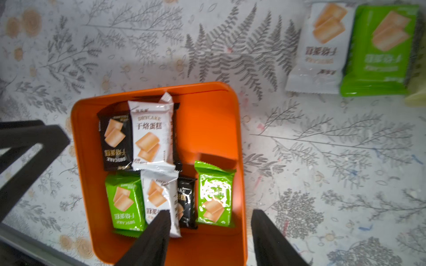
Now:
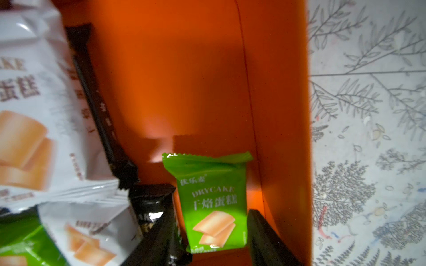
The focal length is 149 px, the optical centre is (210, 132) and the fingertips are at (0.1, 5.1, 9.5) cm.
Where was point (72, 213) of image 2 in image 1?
[155, 176]
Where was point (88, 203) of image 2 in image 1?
[161, 174]
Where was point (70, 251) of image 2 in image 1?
[147, 194]
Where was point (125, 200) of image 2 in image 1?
[176, 175]
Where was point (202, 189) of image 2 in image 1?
[210, 183]
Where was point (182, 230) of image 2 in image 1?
[195, 206]
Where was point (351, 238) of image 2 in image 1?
[309, 254]
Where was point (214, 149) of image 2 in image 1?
[218, 164]
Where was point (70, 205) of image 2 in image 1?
[154, 173]
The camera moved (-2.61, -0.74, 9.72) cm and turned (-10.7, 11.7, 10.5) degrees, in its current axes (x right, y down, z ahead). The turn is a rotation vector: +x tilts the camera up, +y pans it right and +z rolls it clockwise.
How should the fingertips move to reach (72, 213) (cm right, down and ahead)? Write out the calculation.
In image 1: (155, 176)
Lens distortion: small
Corrected for the turn = (155, 176) rotated by (10.7, -11.7, -10.5) degrees = (128, 162)
Disparity in x = 128 − 72 = 56 px
Pixels from centre = 128 − 210 = -82 px
Depth = (focal length × move right − pixels from centre × move ahead) / disparity = (149 × (-2.61) − (-82) × 9.72) / 56 = (-388.89 − (-797.04)) / 56 = 408.15 / 56 = 7.3 cm
Right of the camera ≈ -6.8 cm
Down from the camera ≈ 3.7 cm
From the fingertips = (right, down, depth) − fingertips = (-6.8, 3.7, 7.3) − (0.1, 5.1, 9.5) = (-6.9, -1.4, -2.2) cm
Would closing now pinch that exact spot? no
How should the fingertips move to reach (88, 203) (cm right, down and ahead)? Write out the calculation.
In image 1: (161, 174)
Lens distortion: small
Corrected for the turn = (161, 174) rotated by (10.7, -11.7, -10.5) degrees = (134, 159)
Disparity in x = 134 − 88 = 46 px
Pixels from centre = 134 − 210 = -76 px
Depth = (focal length × move right − pixels from centre × move ahead) / disparity = (149 × (-2.61) − (-76) × 9.72) / 46 = (-388.89 − (-738.72)) / 46 = 349.83 / 46 = 7.6 cm
Right of the camera ≈ -6.2 cm
Down from the camera ≈ 3.4 cm
From the fingertips = (right, down, depth) − fingertips = (-6.2, 3.4, 7.6) − (0.1, 5.1, 9.5) = (-6.3, -1.7, -1.9) cm
Would closing now pinch that exact spot? no
